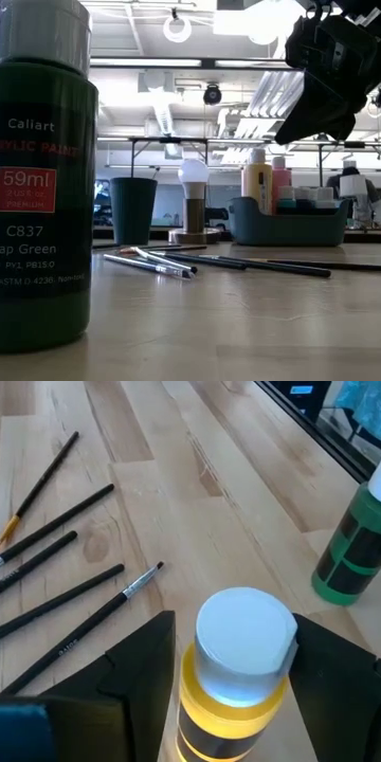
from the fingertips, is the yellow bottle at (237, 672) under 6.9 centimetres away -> yes
